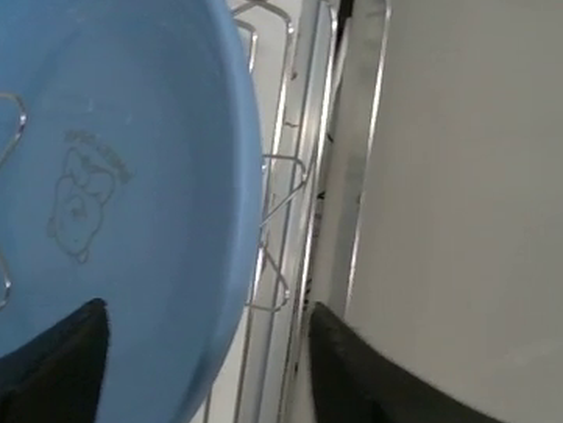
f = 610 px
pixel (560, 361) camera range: 37.6 cm
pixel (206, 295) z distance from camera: 15.0 cm
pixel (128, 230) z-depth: 19.6 cm
